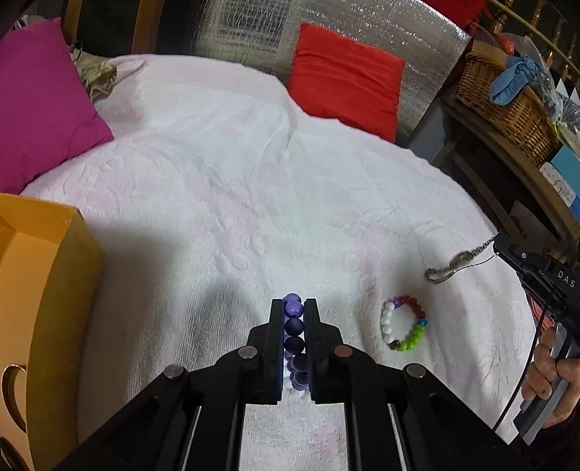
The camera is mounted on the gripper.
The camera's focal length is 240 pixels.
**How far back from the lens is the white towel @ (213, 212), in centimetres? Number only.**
22.7

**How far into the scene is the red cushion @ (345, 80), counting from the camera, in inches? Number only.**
24.5

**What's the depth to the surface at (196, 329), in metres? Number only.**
0.155

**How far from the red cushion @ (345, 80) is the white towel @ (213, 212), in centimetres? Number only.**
65.9

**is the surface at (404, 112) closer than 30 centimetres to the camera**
no

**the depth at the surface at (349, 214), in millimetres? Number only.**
293

